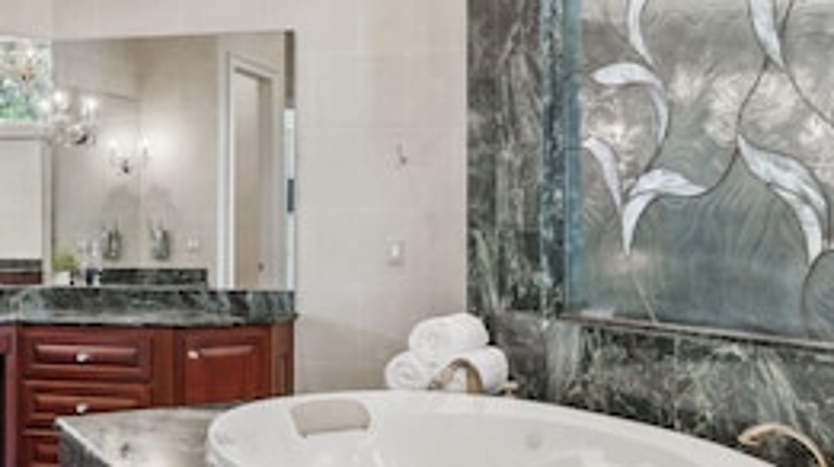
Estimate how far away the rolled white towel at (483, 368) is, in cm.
308.8
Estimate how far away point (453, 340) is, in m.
3.172
